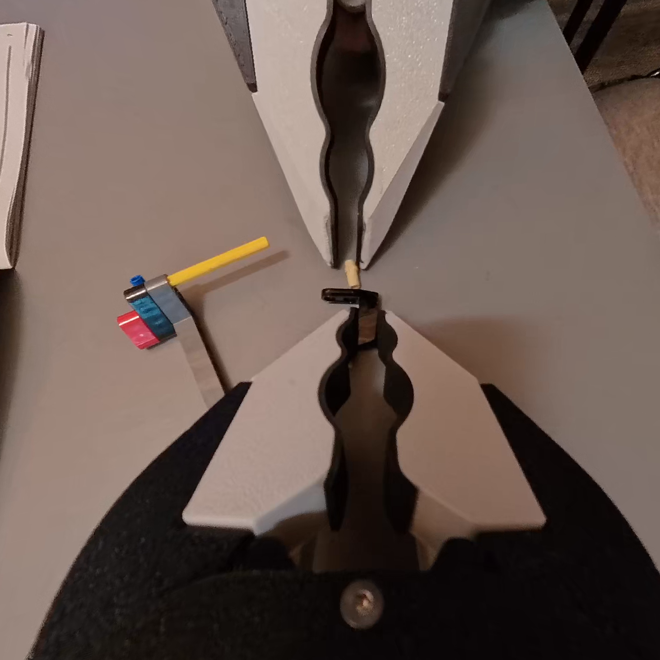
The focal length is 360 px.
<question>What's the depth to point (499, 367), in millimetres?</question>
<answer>The distance from the camera to point (499, 367) is 143 mm.</answer>
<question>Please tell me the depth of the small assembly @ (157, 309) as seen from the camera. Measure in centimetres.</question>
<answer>The small assembly @ (157, 309) sits 14.7 cm from the camera.</answer>
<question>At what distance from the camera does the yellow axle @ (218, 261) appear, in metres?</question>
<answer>The camera sees the yellow axle @ (218, 261) at a depth of 0.146 m.</answer>
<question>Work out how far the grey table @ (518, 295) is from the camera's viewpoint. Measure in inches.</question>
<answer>The camera is separated from the grey table @ (518, 295) by 6.0 in.</answer>
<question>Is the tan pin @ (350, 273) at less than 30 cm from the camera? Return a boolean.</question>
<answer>True</answer>
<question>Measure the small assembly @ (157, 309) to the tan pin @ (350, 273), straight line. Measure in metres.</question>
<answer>A straight line from the small assembly @ (157, 309) to the tan pin @ (350, 273) would be 0.077 m long.</answer>
